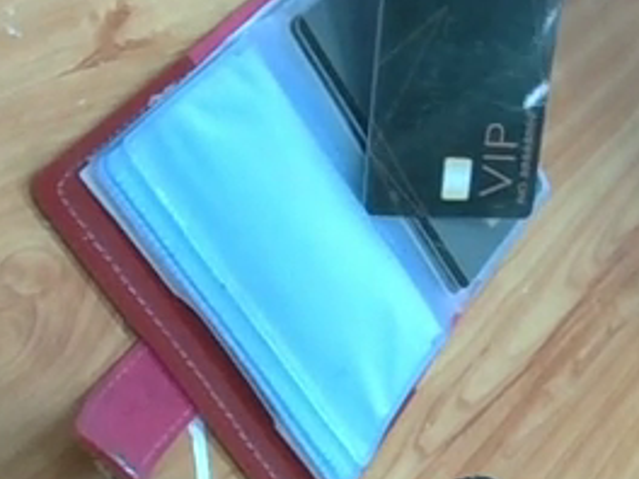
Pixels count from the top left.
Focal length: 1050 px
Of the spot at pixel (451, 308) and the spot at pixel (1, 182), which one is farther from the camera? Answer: The spot at pixel (451, 308).
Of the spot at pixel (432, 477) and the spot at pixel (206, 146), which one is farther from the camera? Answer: The spot at pixel (432, 477).
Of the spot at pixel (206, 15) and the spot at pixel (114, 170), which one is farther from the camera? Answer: The spot at pixel (206, 15).
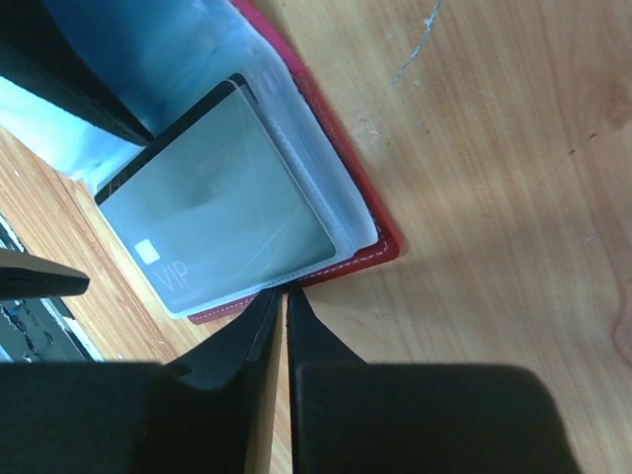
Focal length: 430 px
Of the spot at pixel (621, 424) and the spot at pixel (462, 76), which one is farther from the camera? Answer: The spot at pixel (621, 424).
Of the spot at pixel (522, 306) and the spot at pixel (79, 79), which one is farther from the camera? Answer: The spot at pixel (522, 306).
